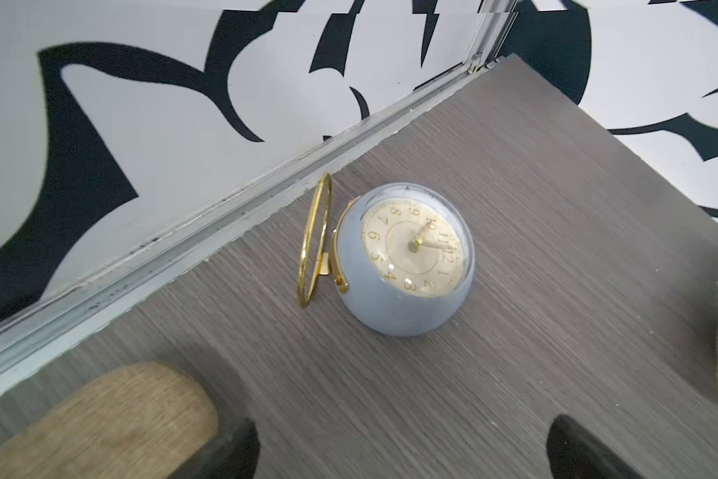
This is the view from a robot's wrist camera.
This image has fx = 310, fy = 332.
Which direction along the image's vertical axis must the gripper shift to point at the clock? Up, in its own frame.
What's the approach-axis offset to the clock from the fingertips? Give it in centimetres. About 13 centimetres, forward only.
